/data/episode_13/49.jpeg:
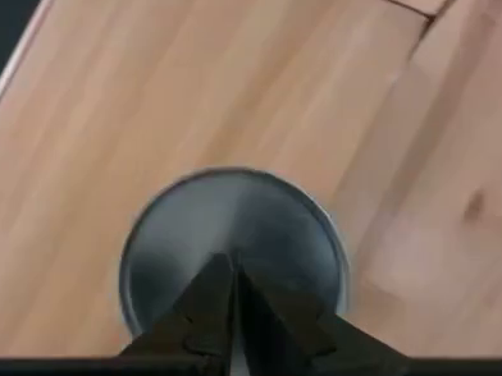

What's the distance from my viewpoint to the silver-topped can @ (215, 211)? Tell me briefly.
Approximately 12.4 cm.
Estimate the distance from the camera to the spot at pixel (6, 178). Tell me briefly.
I'd say 22.7 cm.
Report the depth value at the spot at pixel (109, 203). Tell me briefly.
That's 22.3 cm.
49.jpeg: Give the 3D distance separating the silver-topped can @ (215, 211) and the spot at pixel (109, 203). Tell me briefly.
Somewhere around 12.0 cm.
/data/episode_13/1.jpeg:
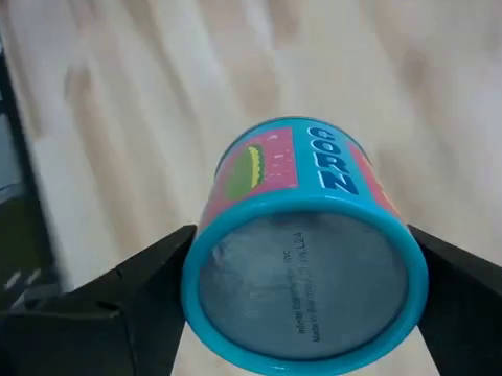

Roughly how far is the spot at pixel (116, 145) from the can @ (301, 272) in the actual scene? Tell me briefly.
My estimate is 31.0 cm.
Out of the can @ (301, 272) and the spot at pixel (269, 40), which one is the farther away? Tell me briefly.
Farther: the spot at pixel (269, 40)
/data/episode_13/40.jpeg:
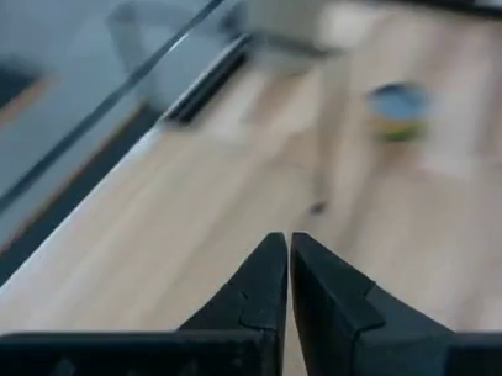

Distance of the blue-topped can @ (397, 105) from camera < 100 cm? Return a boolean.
True
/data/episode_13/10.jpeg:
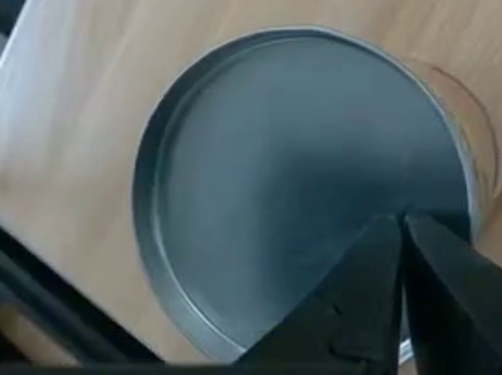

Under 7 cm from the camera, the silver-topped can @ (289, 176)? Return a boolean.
False
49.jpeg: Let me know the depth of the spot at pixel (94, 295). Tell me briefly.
21.8 cm or so.
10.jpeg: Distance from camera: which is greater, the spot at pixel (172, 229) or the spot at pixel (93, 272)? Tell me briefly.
Farther: the spot at pixel (93, 272)
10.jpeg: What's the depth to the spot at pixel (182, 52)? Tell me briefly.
That's 23.1 cm.
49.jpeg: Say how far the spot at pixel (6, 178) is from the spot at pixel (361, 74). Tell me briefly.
20.6 cm
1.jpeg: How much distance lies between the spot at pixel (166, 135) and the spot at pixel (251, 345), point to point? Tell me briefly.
That's roughly 27.2 cm.
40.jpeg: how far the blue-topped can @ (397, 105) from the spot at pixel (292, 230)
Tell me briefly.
I'd say 20.7 cm.
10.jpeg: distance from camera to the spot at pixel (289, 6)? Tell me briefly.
Maybe 21.0 cm.
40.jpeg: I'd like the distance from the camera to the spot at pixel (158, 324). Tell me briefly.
30.4 cm from the camera.
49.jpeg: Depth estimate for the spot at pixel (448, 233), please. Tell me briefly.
Approximately 25.7 cm.
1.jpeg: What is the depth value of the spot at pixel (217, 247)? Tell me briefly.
I'd say 8.9 cm.
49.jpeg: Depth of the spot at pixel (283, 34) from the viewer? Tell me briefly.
Around 22.7 cm.
